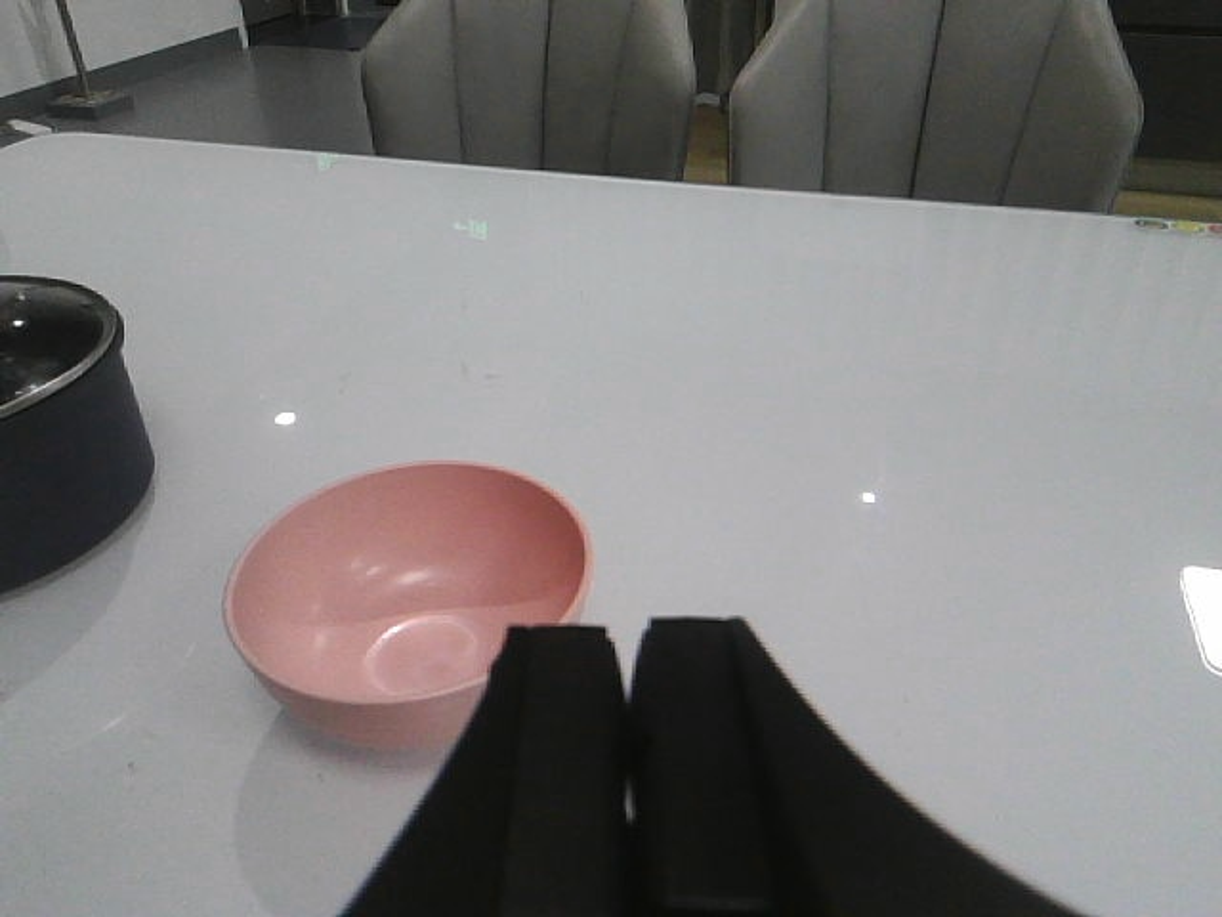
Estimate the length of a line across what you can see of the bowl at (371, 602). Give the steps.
True span ≈ 13.4 cm
Edge pixels: (285, 705), (521, 476)
Span in the image = sqrt((521 - 285)^2 + (705 - 476)^2) = 329 px
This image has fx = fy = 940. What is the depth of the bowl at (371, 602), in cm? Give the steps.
Distance from the camera = focal length * true span / span in the image = 940 * 13.4 / 329 = 38.3 cm
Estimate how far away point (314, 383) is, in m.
0.588
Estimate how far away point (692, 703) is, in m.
0.100
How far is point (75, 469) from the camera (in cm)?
42.5
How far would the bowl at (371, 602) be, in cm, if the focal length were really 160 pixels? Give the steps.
Distance from the camera = focal length * true span / span in the image = 160 * 13.4 / 329 = 6.5 cm
